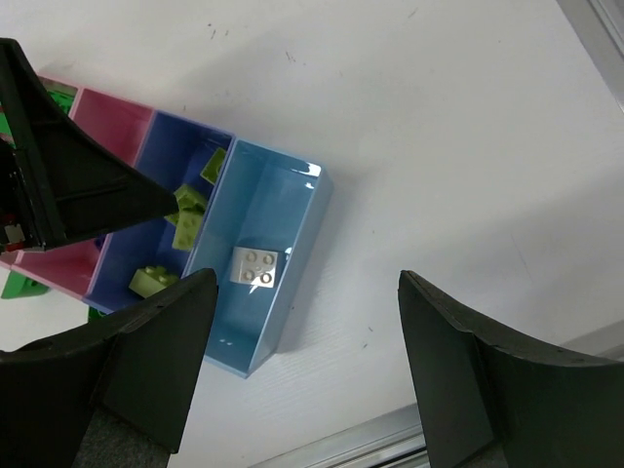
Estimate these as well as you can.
the light blue bin located at x=283, y=210 side relative to gripper (left/right) - left
white brick position in the image - x=254, y=267
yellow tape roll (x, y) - not in view
